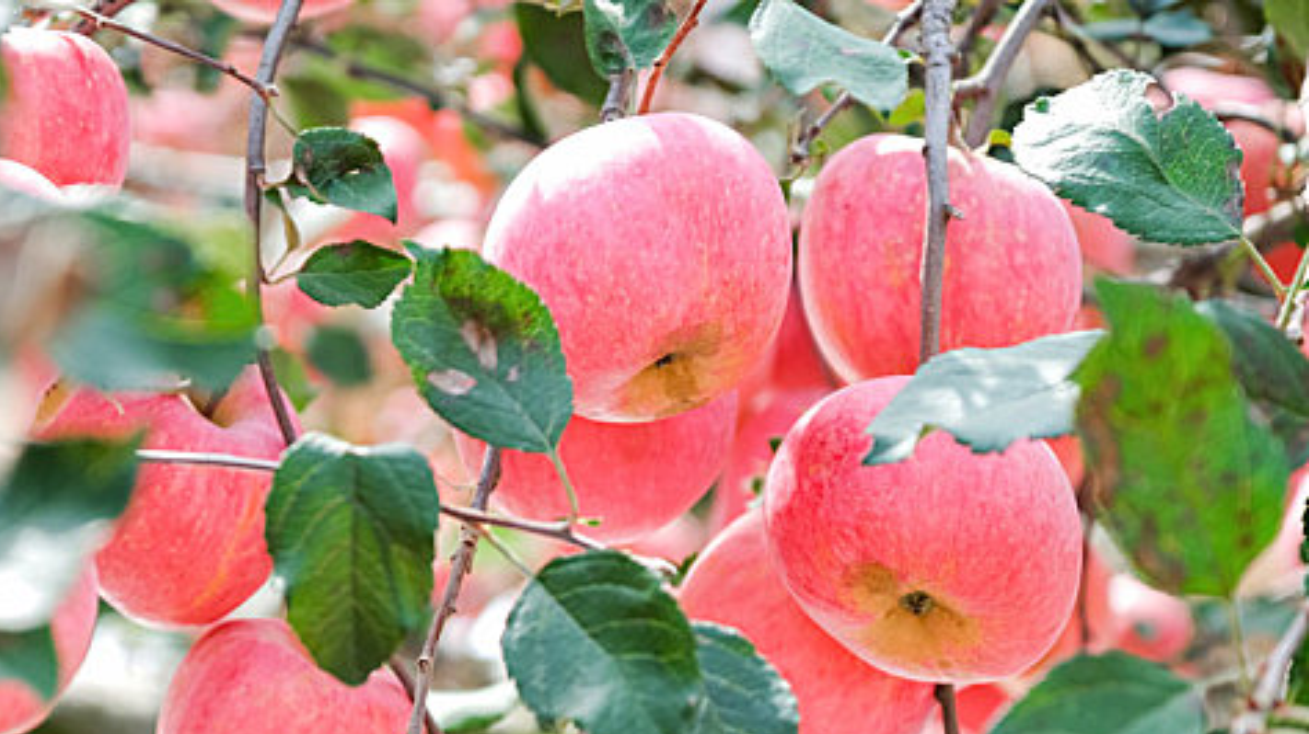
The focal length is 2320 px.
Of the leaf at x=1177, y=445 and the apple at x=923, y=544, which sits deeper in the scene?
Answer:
The apple
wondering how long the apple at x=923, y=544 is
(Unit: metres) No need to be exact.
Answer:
0.09 m
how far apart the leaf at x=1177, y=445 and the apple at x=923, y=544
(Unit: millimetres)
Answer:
154 mm
